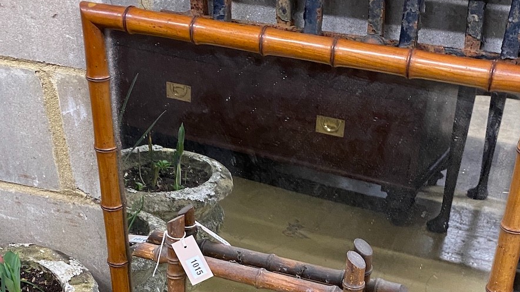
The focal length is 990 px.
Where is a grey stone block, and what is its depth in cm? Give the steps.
Pixel: (79, 131)
Edges: (68, 74), (91, 196)
Span in the image = √((91 − 68)² + (196 − 74)²) = 124 px
Actual span ≈ 19.4 cm
Distance from the camera = focal length × actual span / span in the image = 990 × 19.4 / 124 = 154.9 cm
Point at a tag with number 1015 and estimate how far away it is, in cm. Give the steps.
Pixel: (192, 260)
Edges: (180, 240), (203, 281)
Span in the image = √((203 − 180)² + (281 − 240)²) = 47 px
Actual span ≈ 6.9 cm
Distance from the camera = focal length × actual span / span in the image = 990 × 6.9 / 47 = 145.3 cm
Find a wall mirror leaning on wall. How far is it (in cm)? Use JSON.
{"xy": [312, 209], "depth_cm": 147.9}
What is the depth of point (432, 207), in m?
1.429
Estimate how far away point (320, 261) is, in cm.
149.7
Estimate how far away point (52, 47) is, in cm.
148.5
